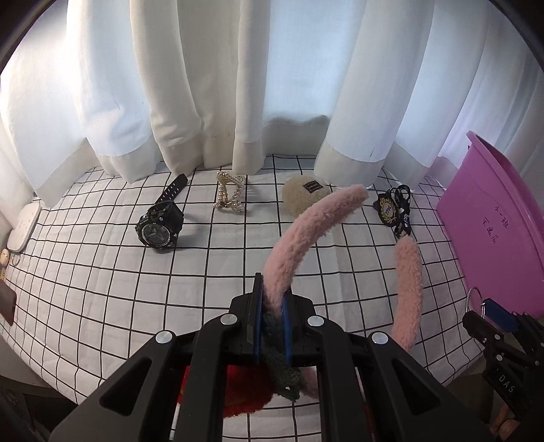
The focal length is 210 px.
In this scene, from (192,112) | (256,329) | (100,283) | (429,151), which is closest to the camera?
(256,329)

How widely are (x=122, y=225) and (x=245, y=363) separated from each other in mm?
305

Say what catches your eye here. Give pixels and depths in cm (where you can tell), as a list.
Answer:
- beige fuzzy clip (303,197): 27.0 cm
- black badge lanyard (394,211): 31.5 cm
- fuzzy pink headband (299,235): 12.0 cm
- checked cloth (102,289): 20.4 cm
- pearl hair clip (230,197)
- black watch (160,228): 22.7 cm

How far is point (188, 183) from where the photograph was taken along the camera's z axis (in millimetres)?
323

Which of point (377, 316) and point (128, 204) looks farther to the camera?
point (128, 204)

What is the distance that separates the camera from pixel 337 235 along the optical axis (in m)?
0.28

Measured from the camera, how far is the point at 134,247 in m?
0.25

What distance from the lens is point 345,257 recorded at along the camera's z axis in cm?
26.4

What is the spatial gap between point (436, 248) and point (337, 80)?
0.33 meters

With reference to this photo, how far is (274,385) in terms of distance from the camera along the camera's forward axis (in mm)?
82

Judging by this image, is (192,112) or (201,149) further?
(201,149)

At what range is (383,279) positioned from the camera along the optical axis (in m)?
0.25

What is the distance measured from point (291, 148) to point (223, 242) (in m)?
0.22

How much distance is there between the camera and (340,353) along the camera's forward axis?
0.194 ft

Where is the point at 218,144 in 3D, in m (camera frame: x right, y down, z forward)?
(-0.086, -0.132, 0.307)

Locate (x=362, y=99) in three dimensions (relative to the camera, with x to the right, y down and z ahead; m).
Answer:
(0.115, -0.161, 0.209)

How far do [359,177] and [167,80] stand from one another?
0.32 m

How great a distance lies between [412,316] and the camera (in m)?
0.13
